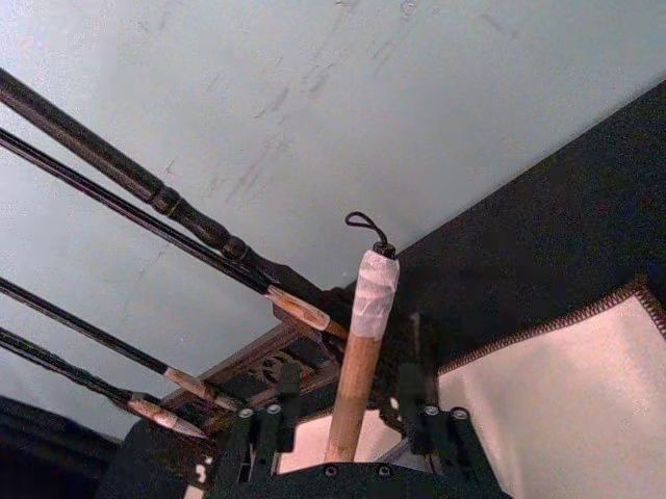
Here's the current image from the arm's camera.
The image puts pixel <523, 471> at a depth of 19.7 cm.
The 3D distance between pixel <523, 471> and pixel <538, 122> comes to 23.7 cm.
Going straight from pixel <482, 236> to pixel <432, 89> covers 11.8 cm.
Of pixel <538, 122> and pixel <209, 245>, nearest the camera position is pixel <209, 245>.
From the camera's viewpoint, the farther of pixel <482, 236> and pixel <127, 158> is pixel <482, 236>.
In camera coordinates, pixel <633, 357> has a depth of 18.7 cm.
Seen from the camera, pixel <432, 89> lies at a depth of 30.0 cm.
